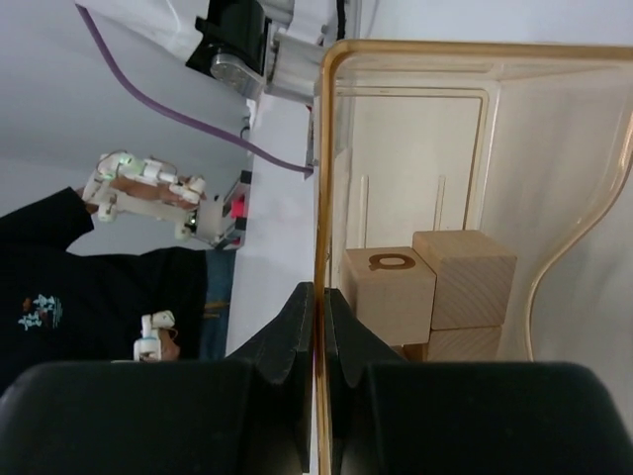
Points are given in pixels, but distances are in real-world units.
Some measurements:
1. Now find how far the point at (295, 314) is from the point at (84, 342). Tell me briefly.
It's about 92.8 centimetres.
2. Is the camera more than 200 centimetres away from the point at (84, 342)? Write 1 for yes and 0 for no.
0
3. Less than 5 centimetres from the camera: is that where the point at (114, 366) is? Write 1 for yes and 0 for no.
1
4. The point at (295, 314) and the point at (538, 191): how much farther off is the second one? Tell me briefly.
The gap is 8.8 centimetres.
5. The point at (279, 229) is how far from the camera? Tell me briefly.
The camera is 61.3 centimetres from the point at (279, 229).
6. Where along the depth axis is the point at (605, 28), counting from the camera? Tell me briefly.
Close to 16.2 centimetres.
